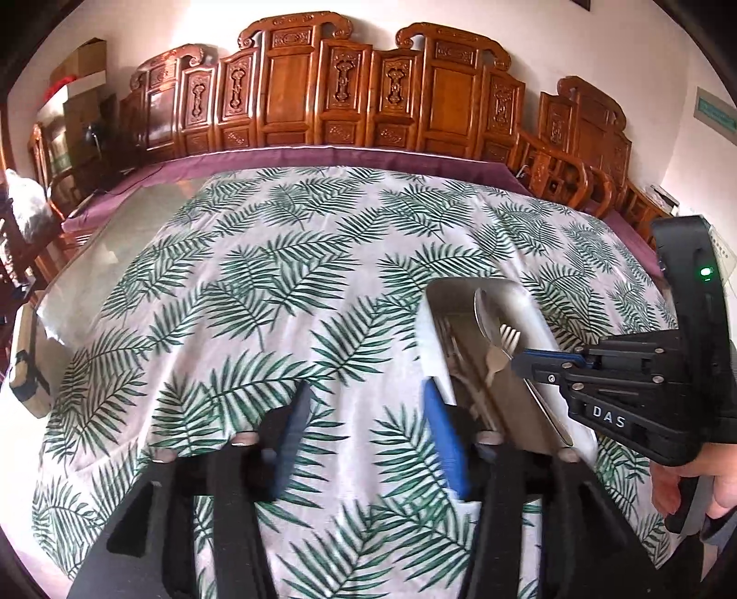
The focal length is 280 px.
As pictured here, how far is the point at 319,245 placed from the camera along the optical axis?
0.370 metres

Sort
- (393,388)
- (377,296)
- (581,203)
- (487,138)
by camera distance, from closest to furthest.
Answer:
(393,388)
(377,296)
(581,203)
(487,138)

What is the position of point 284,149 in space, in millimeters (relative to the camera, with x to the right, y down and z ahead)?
(-340, -671, 984)

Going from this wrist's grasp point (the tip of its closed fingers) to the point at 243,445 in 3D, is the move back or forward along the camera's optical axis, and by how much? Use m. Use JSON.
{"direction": "back", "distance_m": 0.056}

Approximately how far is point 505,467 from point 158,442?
10.38 inches

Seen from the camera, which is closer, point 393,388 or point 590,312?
point 393,388

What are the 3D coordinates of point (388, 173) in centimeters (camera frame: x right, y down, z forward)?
(4.4, -29.6, 54.9)

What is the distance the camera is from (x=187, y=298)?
0.294m

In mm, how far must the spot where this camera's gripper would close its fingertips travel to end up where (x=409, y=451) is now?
112

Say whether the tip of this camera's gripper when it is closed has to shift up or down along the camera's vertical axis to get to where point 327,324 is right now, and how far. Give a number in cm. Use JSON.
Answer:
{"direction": "up", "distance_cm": 2.4}

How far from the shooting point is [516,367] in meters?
0.183

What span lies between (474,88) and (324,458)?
137.4cm

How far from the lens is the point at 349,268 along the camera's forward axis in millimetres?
336

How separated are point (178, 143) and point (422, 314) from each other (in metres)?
1.490

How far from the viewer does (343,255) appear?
1.184 ft

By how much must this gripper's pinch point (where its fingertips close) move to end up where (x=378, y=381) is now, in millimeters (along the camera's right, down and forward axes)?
(9, 26, 117)

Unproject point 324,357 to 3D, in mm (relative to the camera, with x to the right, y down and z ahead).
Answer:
(-40, 41, 257)

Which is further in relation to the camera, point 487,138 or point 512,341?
point 487,138

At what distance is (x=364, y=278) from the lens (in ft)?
1.095

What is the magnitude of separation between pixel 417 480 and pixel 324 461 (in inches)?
2.90

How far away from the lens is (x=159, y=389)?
21.3 cm

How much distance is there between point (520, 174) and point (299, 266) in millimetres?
1100

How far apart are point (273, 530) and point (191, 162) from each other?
1.322m

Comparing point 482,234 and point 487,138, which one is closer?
point 482,234

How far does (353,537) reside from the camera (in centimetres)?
15.7

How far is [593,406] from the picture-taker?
9.7cm

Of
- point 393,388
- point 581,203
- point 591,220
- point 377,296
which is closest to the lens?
point 393,388
